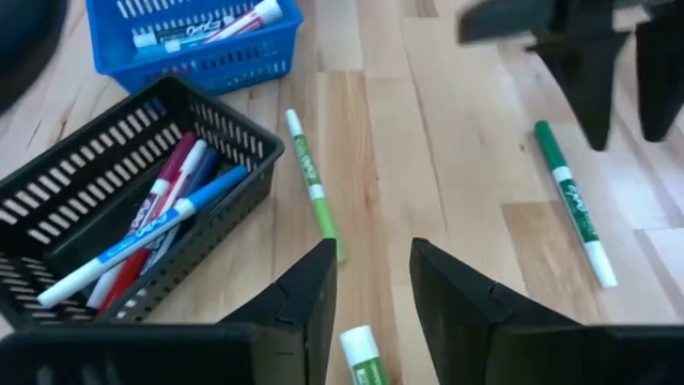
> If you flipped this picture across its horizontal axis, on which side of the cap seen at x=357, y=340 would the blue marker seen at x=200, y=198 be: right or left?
left
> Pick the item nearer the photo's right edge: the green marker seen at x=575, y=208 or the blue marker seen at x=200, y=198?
the green marker
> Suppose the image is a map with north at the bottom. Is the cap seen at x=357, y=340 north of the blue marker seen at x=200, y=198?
yes
